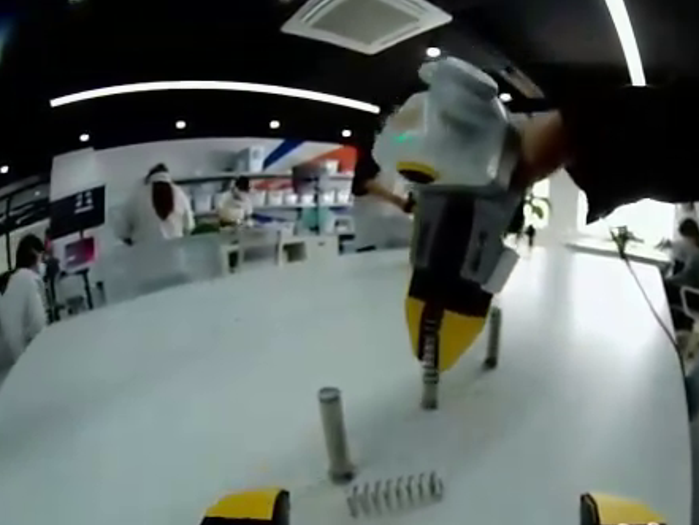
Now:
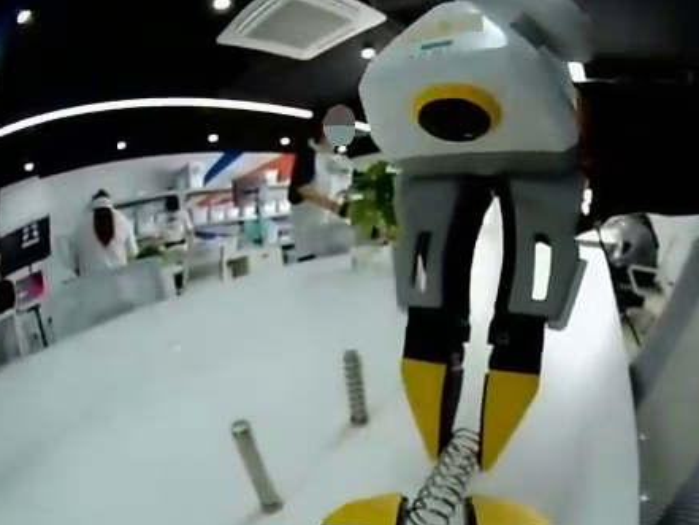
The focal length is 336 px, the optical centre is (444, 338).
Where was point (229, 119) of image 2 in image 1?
[291, 107]
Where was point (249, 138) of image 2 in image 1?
[311, 128]
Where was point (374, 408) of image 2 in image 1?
[443, 397]
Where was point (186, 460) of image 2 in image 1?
[248, 426]
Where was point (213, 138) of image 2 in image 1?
[274, 125]
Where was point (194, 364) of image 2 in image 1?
[256, 336]
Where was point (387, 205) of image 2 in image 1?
hidden
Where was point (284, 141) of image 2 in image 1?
[345, 134]
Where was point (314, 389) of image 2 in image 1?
[384, 371]
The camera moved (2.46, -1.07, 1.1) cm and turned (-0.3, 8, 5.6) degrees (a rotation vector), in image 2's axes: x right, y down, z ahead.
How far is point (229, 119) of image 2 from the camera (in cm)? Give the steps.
In image 1: (291, 107)
Lens distortion: too large to triangulate
Depth by eye: about 299.0 cm
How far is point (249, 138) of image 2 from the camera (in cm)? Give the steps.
In image 1: (311, 128)
Lens distortion: too large to triangulate
Depth by eye: about 342.4 cm
